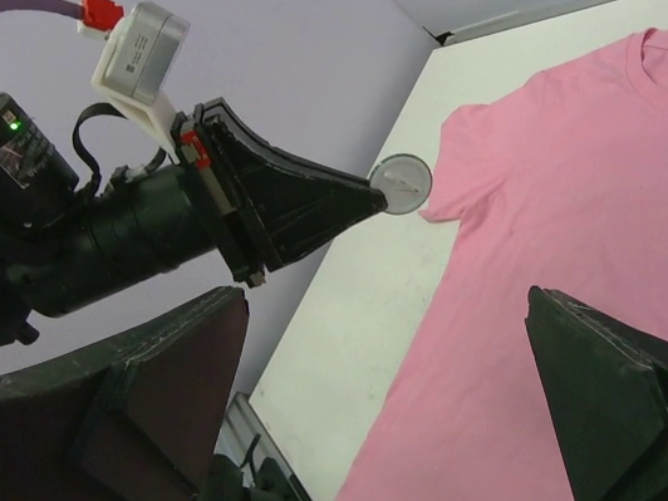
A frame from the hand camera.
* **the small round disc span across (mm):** 33
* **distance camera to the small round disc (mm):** 320
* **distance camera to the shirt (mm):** 463
